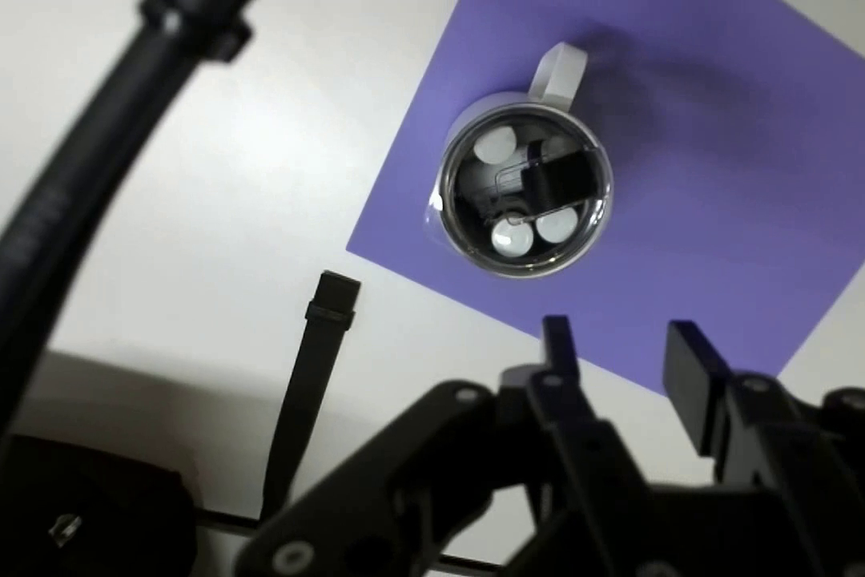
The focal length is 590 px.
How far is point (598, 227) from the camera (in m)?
0.291
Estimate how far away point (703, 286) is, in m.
0.417
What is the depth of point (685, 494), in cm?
9.6
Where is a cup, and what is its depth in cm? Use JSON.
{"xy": [514, 121], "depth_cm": 27.2}
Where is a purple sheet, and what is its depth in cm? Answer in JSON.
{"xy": [774, 145], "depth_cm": 38.2}
